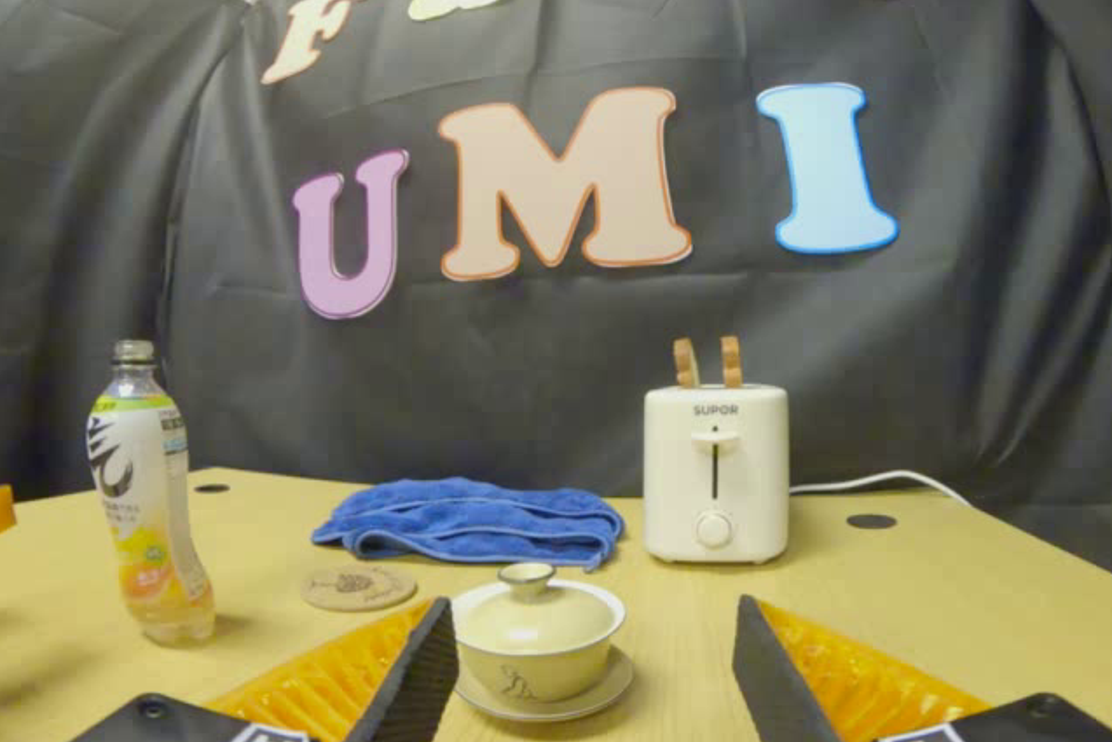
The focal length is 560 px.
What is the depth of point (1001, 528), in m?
0.48
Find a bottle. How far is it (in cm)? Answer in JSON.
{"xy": [138, 433], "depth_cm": 24.6}
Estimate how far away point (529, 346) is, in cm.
85.1
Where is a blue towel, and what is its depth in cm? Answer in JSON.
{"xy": [463, 521], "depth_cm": 53.0}
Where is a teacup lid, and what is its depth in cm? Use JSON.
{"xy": [542, 617], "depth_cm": 24.6}
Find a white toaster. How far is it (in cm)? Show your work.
Location: (720, 468)
Edge pixels: (645, 475), (788, 472)
Size in the image = sqrt((788 - 645)^2 + (475 - 472)^2) = 143 px
Real size ≈ 12.9 cm
Depth = focal length * real size / size in the image = 560 * 12.9 / 143 = 50.5 cm
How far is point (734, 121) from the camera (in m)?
0.79
